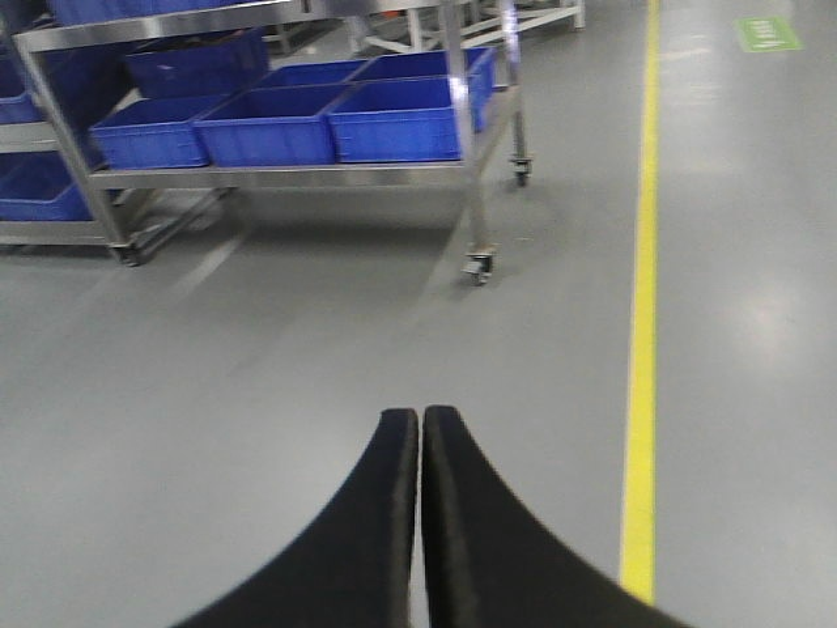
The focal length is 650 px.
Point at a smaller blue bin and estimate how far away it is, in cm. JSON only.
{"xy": [309, 72], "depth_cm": 249.1}
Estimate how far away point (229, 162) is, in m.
2.177
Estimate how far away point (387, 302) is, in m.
2.036
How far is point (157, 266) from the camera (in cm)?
251.2
